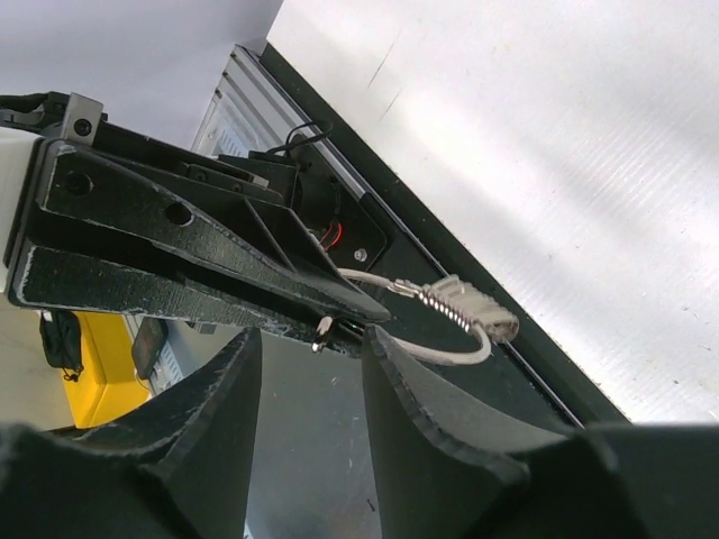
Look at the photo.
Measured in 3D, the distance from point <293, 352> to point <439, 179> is 276 mm.
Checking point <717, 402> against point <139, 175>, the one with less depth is point <139, 175>.
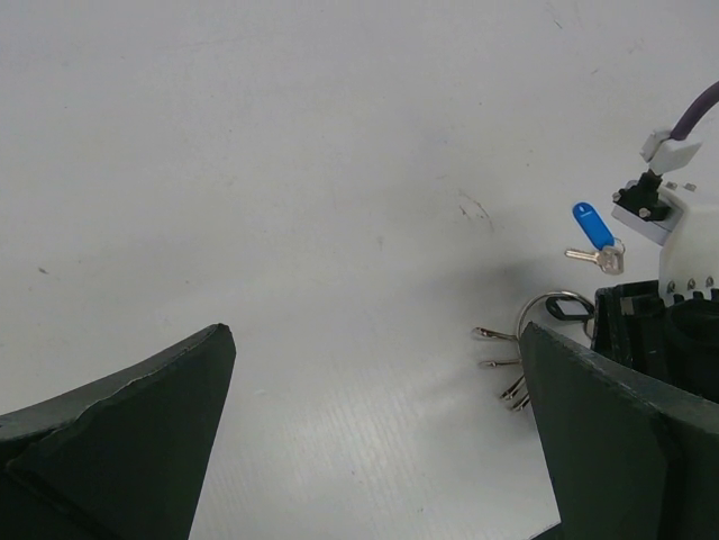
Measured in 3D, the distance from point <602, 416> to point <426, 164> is 335 mm.
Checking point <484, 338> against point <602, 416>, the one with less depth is point <602, 416>.
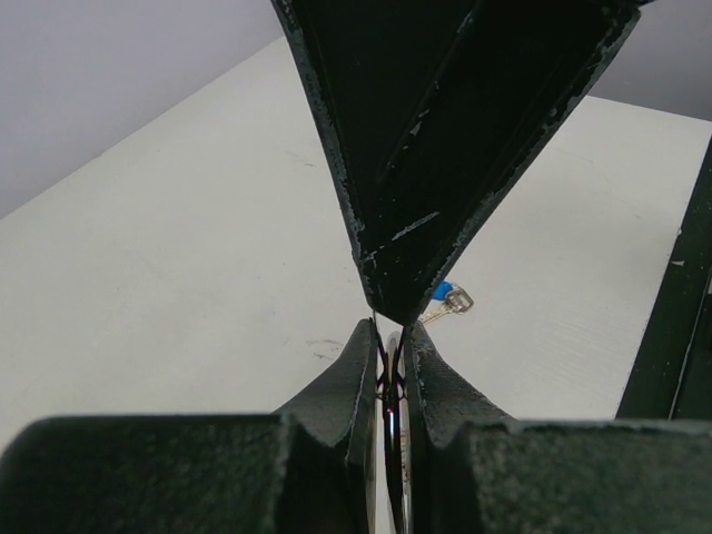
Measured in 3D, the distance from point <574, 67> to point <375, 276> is 61 mm.
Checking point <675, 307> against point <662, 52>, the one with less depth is point <675, 307>.
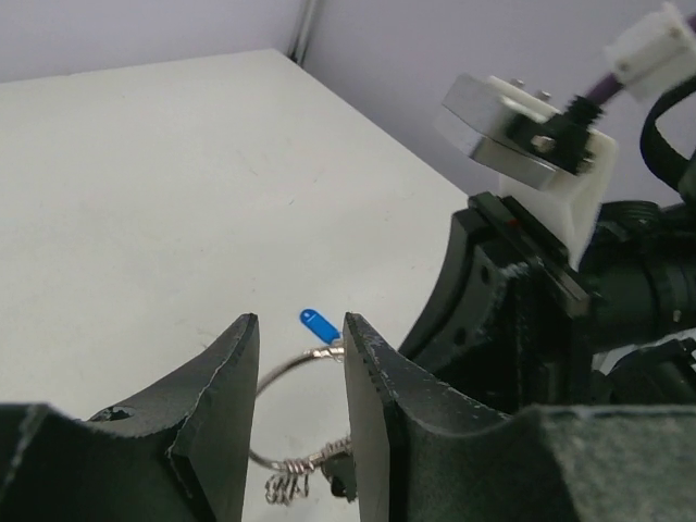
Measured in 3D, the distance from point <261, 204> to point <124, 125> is 216 mm.
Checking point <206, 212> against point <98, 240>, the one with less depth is point <98, 240>.
